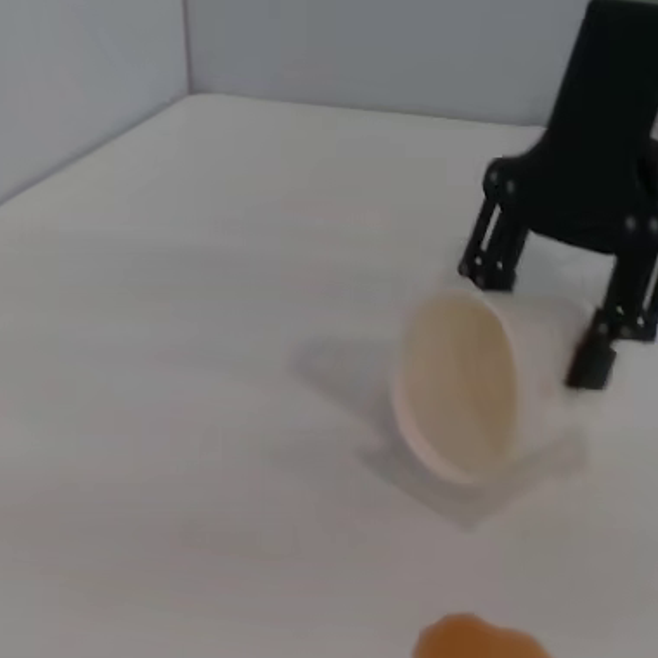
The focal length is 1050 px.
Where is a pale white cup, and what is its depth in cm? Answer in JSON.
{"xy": [482, 399], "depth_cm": 42.7}
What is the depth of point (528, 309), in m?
0.420
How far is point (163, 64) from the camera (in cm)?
87.2
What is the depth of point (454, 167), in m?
0.783
